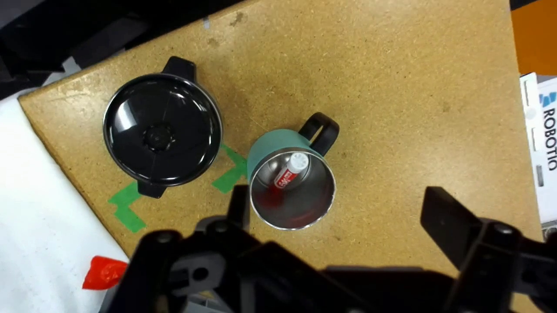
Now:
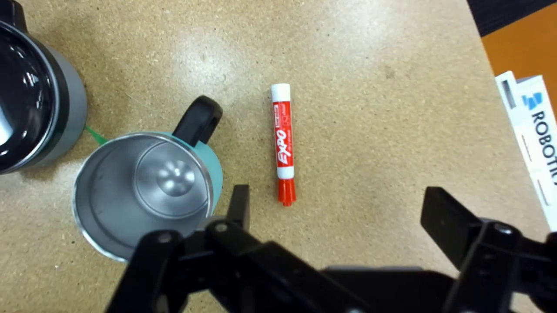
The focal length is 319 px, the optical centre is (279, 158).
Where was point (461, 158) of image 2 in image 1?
[486, 172]
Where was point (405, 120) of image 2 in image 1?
[451, 143]
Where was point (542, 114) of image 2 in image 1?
[553, 111]
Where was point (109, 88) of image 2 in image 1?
[236, 112]
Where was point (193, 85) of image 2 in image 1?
[298, 112]
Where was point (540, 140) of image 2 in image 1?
[546, 133]
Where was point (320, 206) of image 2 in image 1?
[380, 201]
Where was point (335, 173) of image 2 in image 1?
[394, 179]
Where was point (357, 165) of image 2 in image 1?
[410, 174]
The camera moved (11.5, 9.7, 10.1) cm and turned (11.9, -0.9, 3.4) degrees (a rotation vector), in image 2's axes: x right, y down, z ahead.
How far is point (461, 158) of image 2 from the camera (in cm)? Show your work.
In image 1: (486, 172)
Lens distortion: small
With the camera's turn undone = (486, 172) rotated by (-11.9, 0.9, -3.4) degrees = (502, 227)
Shift in y = 227 − 158 = 69 px
Pixels from centre = 227 − 158 = 69 px
Depth = (focal length × move down − pixels from centre × move ahead) / shift = (319 × 9.7 − 69 × 10.1) / 69 = (3094.3 − 696.9) / 69 = 2397.4 / 69 = 34.7 cm
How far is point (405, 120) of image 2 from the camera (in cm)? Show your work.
In image 1: (451, 143)
Lens distortion: small
With the camera's turn undone = (451, 143) rotated by (-11.9, 0.9, -3.4) degrees = (460, 199)
Shift in y = 199 − 120 = 79 px
Pixels from centre = 199 − 158 = 41 px
Depth = (focal length × move down − pixels from centre × move ahead) / shift = (319 × 9.7 − 41 × 10.1) / 79 = (3094.3 − 414.1) / 79 = 2680.2 / 79 = 33.9 cm
